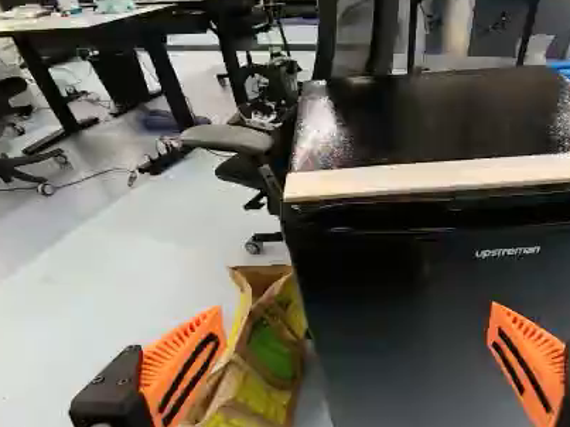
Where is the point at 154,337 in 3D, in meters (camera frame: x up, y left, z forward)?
(-0.432, 0.436, 1.246)

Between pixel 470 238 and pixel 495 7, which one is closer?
pixel 470 238

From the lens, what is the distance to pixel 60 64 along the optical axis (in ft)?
15.436

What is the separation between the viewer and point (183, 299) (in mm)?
1364

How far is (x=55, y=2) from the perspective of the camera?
193.2 cm

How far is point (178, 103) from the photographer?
85.25 inches

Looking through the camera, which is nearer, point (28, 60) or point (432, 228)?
point (432, 228)

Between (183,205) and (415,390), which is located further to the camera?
(183,205)

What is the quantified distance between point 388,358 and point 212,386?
1.595 ft

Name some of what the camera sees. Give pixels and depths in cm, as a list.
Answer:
- office chair (350,21): 75.1 cm
- fridge (434,340): 42.0 cm

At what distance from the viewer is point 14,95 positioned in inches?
84.28

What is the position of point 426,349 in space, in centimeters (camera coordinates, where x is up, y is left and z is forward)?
(-19.5, -19.9, 43.7)

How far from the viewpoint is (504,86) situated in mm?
502

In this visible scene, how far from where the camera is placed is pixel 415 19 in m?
2.622

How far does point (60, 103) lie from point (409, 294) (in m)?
3.099

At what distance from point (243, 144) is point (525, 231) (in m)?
0.691

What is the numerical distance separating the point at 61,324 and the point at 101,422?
151.3 centimetres

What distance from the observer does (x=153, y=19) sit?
5.633ft
